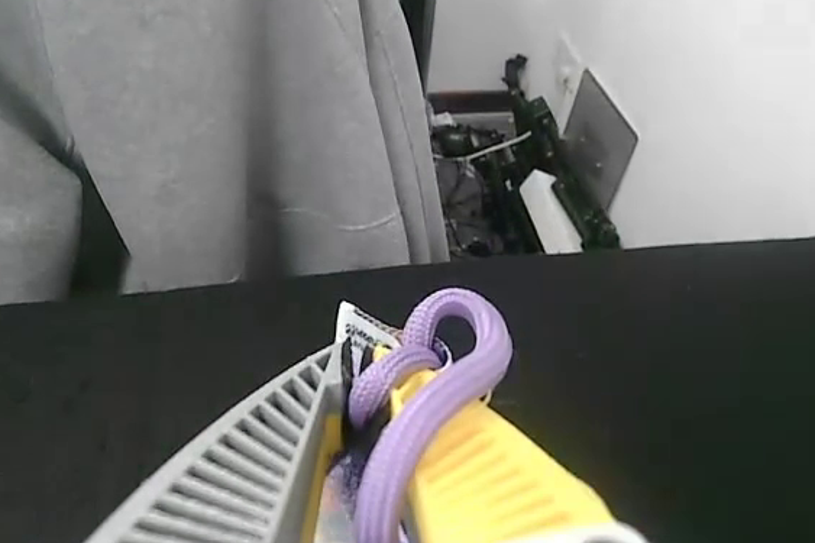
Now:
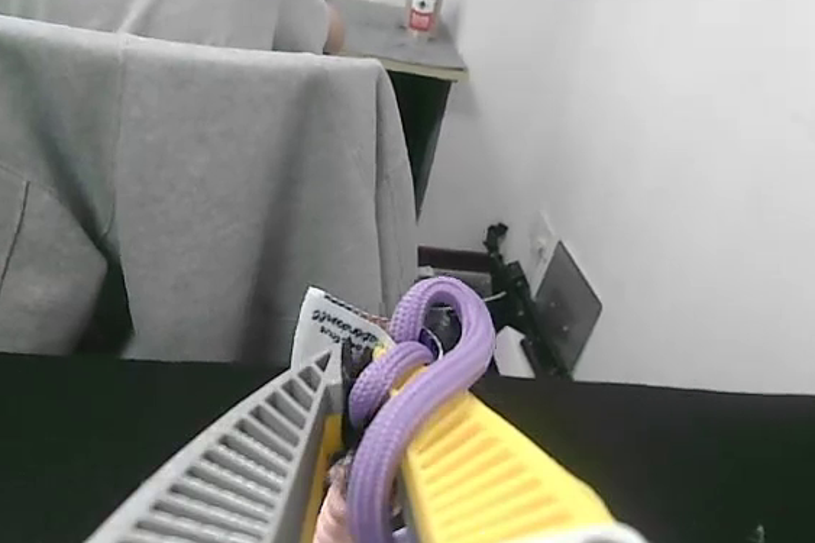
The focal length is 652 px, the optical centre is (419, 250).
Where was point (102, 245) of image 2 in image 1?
[69, 161]
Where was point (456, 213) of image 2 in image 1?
[469, 50]
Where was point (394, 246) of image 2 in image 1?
[398, 117]
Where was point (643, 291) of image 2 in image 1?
[684, 117]
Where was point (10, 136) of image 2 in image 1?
out of view
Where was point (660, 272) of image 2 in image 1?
[704, 93]
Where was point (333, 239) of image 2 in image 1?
[326, 119]
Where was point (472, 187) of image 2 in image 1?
[483, 17]
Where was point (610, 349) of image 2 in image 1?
[649, 183]
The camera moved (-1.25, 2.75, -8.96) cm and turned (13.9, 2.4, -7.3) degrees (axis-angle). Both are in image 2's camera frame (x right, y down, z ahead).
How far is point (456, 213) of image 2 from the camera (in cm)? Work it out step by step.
Match in image 1: (469, 50)
Lens distortion: small
Without the rotation = (469, 50) rotated by (-13.9, -2.4, 7.3) degrees = (454, 220)
Disparity in y = 220 - 213 = 7 px, too small to triangulate
Depth by eye ≈ 200.3 cm
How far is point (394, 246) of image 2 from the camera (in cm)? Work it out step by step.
Match in image 1: (398, 117)
Lens distortion: small
Without the rotation = (398, 117) rotated by (-13.9, -2.4, 7.3) degrees = (378, 273)
Disparity in y = 273 - 246 = 27 px
Pixels from centre = 273 - 250 = 23 px
Depth = (focal length * move down - pixels from centre * move ahead) / disparity = (652 * 2.75 - 23 * (-8.96)) / 27 = (1793 - (-206.08)) / 27 = 1999.08 / 27 = 74.0 cm
